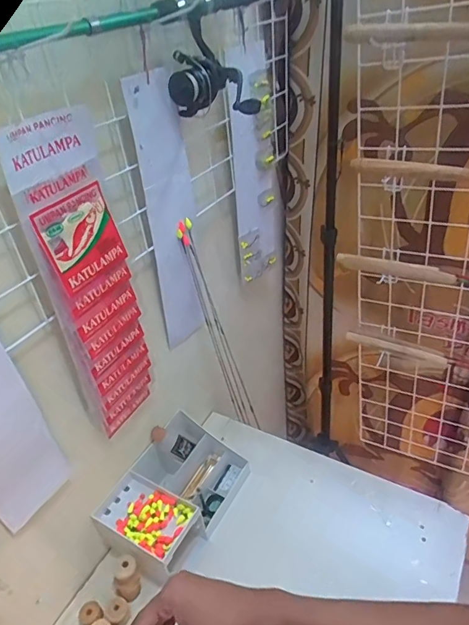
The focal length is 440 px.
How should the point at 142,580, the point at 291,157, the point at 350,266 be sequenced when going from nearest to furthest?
the point at 142,580
the point at 350,266
the point at 291,157

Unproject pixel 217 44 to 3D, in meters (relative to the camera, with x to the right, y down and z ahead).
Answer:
(-0.027, -0.416, 0.685)

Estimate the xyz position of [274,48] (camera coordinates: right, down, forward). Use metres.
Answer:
(0.070, -0.464, 0.774)

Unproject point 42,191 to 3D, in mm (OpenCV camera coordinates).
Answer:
(-197, -125, 455)

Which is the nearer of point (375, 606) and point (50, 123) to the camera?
point (375, 606)

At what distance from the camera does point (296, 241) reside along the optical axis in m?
0.993

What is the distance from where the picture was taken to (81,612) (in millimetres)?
640

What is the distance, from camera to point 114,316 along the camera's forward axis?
0.569 metres

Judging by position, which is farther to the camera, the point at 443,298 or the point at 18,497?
the point at 443,298

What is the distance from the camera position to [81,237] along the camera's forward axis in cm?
49.9

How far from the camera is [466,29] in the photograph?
0.493 metres

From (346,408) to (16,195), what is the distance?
103.1 centimetres

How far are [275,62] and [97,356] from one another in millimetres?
599

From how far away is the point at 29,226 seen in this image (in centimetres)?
44.7

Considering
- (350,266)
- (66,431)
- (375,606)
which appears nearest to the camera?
(375,606)

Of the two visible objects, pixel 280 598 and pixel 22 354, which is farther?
pixel 22 354

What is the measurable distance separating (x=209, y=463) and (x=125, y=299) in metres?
0.402

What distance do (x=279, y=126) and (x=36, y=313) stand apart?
1.976 feet

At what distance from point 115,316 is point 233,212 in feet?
1.105

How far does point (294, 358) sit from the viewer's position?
3.997 feet

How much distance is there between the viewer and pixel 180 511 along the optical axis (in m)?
0.675

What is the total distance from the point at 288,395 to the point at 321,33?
90.0 centimetres

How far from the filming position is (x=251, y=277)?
2.961 feet
